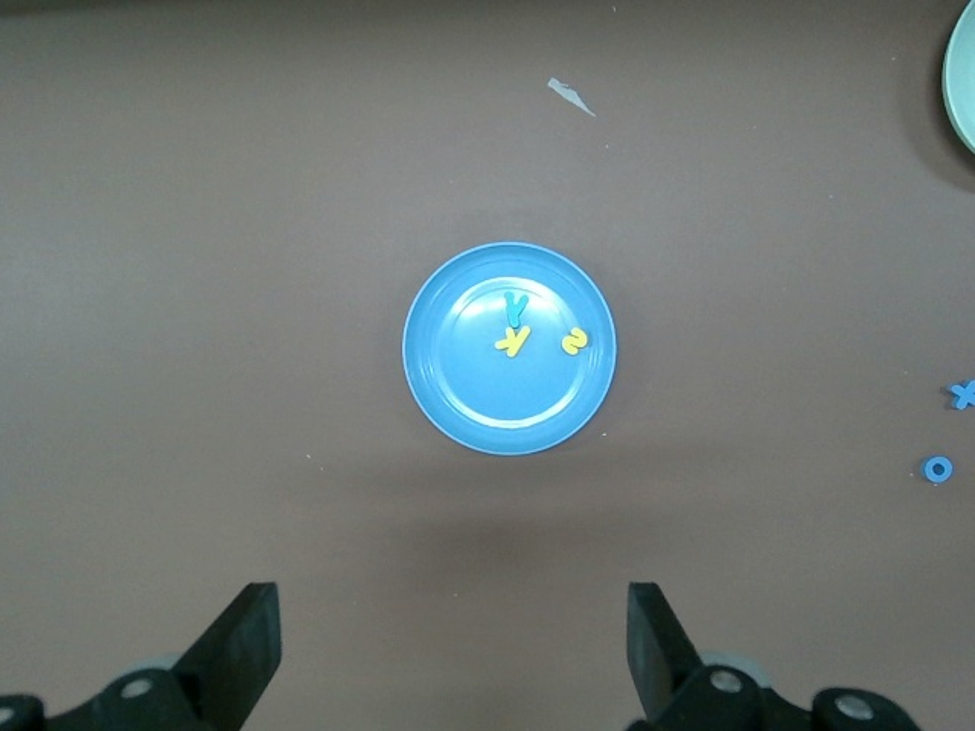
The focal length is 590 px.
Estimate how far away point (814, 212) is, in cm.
54.8
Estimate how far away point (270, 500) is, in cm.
59.1
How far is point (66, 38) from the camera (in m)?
0.568
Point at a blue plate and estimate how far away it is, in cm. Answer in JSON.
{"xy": [509, 334], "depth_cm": 55.7}
